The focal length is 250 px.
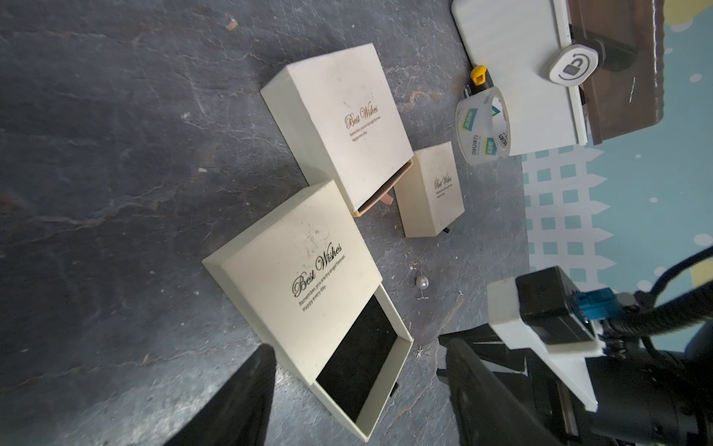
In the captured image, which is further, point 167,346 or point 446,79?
point 446,79

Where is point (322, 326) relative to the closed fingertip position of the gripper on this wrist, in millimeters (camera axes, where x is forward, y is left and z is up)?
(47, 21, -8)

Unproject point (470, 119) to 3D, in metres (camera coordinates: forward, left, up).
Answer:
(0.370, -0.164, 0.134)

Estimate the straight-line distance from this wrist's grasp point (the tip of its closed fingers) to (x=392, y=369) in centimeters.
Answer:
12.5

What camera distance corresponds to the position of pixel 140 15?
12.5 cm

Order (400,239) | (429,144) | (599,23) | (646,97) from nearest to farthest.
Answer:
(400,239) < (429,144) < (599,23) < (646,97)

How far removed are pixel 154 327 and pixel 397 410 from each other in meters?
0.216

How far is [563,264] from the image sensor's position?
2.043 feet

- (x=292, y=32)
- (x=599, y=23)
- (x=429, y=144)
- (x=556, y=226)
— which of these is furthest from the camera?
(x=556, y=226)

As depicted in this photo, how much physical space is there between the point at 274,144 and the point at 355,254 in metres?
0.089

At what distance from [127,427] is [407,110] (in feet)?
1.030

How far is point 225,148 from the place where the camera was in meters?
0.148

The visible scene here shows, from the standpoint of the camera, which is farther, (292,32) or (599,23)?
(599,23)

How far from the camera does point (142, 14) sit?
125 mm

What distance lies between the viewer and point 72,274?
102mm

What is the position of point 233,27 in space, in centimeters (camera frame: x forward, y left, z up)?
(15.7, 7.9, 11.2)

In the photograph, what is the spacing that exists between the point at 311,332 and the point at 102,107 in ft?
0.462

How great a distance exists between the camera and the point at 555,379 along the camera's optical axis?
19.0 centimetres

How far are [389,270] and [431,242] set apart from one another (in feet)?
0.277

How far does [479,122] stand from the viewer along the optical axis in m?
0.361

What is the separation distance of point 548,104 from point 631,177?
1.057 feet

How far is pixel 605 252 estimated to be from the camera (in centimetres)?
57.0

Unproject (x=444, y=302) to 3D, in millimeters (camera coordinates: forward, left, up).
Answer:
(314, -107, -101)

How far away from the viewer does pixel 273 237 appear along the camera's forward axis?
0.418 feet

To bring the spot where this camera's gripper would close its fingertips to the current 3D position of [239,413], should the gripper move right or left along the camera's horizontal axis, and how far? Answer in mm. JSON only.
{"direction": "left", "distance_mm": 33}

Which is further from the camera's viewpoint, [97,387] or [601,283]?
[601,283]

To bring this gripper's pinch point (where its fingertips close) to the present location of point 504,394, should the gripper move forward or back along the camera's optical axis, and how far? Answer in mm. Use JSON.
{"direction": "back", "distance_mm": 27}
